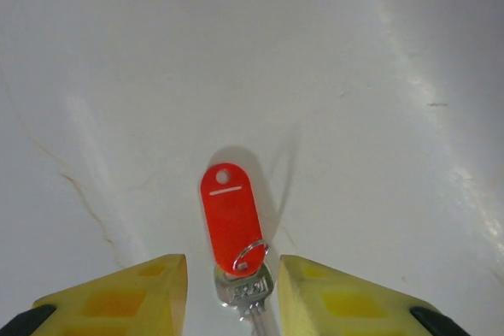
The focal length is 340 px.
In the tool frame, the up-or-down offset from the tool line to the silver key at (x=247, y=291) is 4.8 centimeters down.
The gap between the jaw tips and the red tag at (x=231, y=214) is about 5.2 centimeters.
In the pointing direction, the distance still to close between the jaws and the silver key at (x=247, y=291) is 3.3 centimeters.
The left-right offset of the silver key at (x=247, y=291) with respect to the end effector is 0.7 centimeters to the right.
